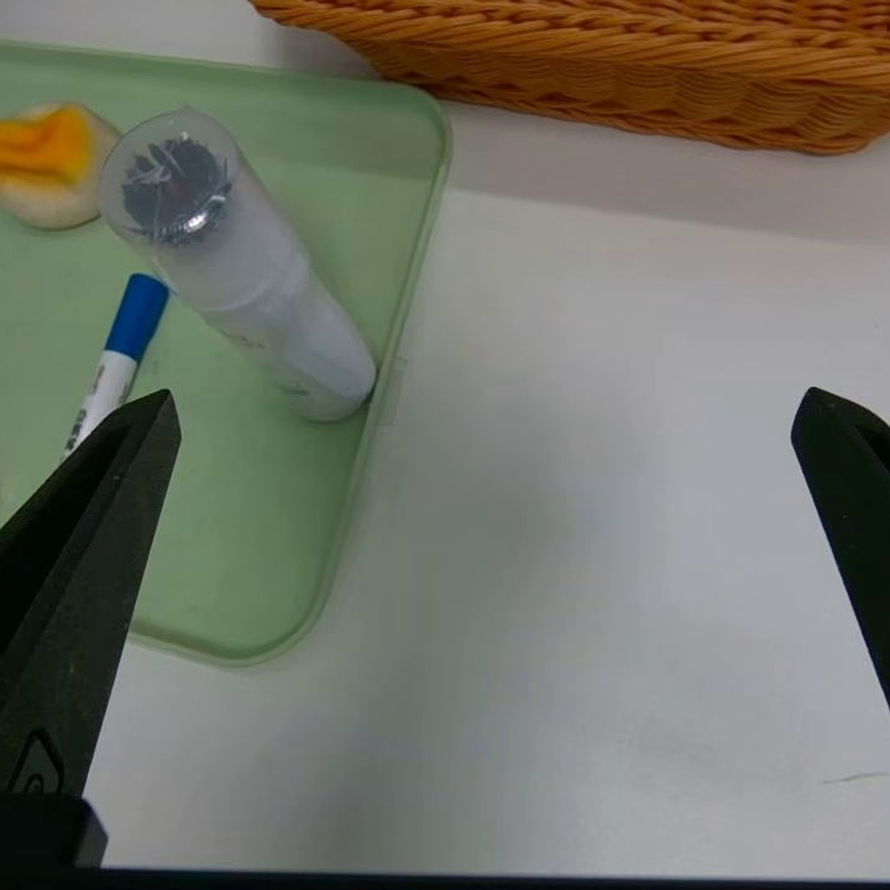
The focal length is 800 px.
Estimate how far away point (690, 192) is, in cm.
34.7
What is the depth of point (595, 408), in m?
0.326
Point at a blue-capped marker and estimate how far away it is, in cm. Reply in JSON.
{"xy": [136, 323], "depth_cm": 35.3}
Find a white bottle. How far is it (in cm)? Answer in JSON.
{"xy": [190, 208], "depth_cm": 19.7}
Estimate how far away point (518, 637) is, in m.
0.304
